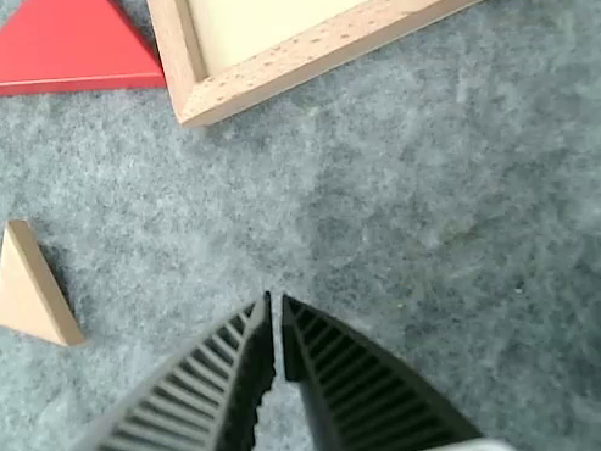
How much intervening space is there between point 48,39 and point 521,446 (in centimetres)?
19.5

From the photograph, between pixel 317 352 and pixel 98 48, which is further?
pixel 98 48

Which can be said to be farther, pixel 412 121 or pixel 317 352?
pixel 412 121

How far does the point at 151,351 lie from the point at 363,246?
77 millimetres

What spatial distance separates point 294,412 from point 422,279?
2.06 inches

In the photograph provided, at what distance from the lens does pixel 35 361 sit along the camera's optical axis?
0.638 ft

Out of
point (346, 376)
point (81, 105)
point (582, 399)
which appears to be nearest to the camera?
point (346, 376)

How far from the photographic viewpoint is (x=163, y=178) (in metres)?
0.179

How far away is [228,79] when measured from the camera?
163 millimetres

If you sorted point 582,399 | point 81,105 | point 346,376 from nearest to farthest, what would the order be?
point 346,376 → point 582,399 → point 81,105

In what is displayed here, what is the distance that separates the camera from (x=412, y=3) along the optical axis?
0.473 feet

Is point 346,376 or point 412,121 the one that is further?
point 412,121

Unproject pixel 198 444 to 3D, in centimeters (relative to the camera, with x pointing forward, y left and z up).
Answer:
(8.7, 1.6, -3.4)

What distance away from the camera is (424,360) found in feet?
0.491

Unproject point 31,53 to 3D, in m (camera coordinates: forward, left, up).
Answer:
(0.195, 0.093, 0.060)

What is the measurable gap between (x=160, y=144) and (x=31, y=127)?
53 mm

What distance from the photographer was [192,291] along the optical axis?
17.5 cm

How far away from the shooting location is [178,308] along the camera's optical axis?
17.6cm

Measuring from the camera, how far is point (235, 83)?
162 mm

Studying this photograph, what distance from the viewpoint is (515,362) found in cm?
14.2

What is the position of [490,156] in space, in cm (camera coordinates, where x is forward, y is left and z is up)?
(14.5, -5.0, 1.8)

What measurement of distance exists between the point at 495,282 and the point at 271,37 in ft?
0.317

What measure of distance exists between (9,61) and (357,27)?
0.419ft
